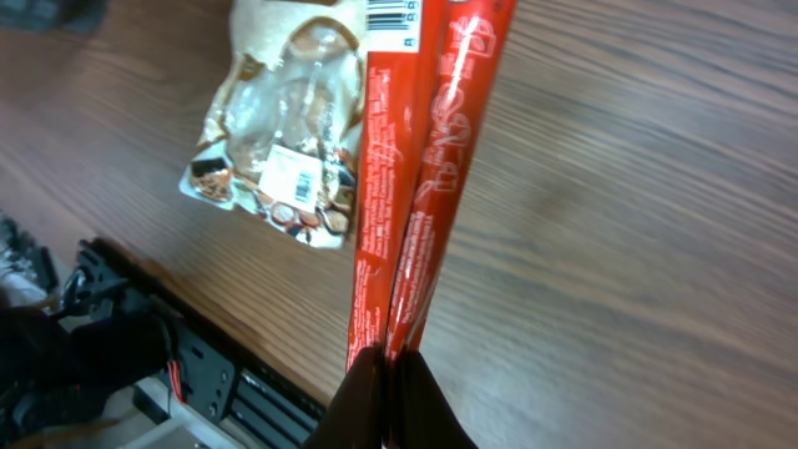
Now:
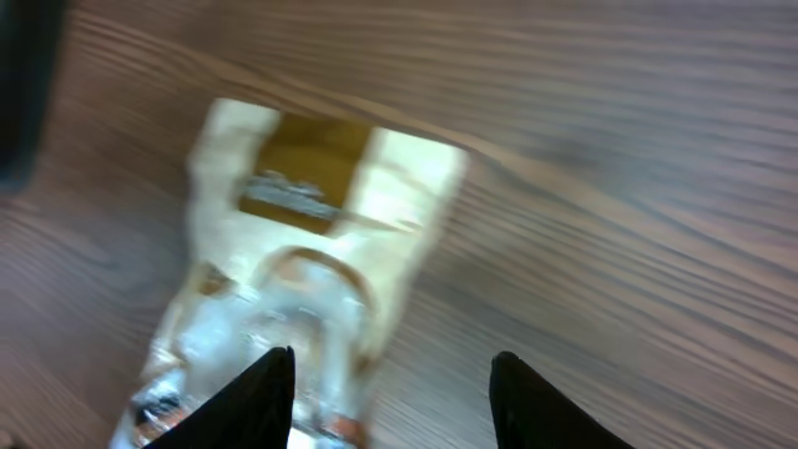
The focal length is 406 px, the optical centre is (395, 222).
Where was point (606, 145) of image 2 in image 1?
out of view
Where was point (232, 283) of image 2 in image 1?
[262, 67]
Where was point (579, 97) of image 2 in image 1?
out of view
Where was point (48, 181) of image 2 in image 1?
[116, 20]
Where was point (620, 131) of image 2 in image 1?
out of view
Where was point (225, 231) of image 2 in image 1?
[258, 22]
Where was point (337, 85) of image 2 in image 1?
out of view
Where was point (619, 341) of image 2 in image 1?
[539, 71]
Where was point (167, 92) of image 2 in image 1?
out of view
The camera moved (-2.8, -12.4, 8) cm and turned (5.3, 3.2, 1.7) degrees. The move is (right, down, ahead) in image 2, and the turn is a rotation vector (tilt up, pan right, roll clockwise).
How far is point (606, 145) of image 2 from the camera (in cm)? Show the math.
Match in image 1: out of view, so can't triangulate
Depth ≈ 17.9 cm
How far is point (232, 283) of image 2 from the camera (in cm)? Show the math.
Match in image 1: (262, 67)
Lens distortion: small
Without the rotation = (262, 67) rotated by (-5.3, -3.2, -1.7) degrees = (237, 110)
Parallax in y = 110 − 283 = -173 px
Pixels from centre = 110 − 222 = -112 px
Depth = (focal length × move down − pixels from centre × move ahead) / parallax = (406 × (-12.4) − (-112) × 8) / (-173) = (-5034.4 − (-896)) / (-173) = -4138.4 / (-173) = 23.9 cm
